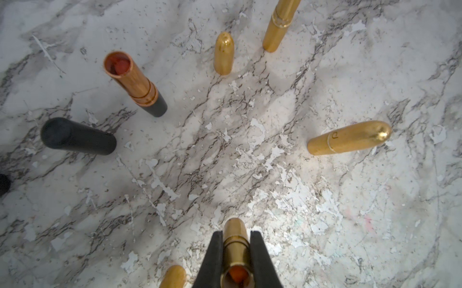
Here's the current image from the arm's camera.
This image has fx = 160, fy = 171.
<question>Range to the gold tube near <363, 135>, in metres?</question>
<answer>The depth is 0.111 m.</answer>
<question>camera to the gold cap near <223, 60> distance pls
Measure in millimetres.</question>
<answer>It's roughly 148 mm from the lens.</answer>
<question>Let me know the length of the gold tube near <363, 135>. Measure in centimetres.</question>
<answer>6.8 cm end to end.</answer>
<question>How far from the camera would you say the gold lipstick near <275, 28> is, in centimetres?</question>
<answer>About 14.9 cm.</answer>
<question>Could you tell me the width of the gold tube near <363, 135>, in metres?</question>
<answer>About 0.018 m across.</answer>
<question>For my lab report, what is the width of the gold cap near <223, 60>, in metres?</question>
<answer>About 0.018 m.</answer>
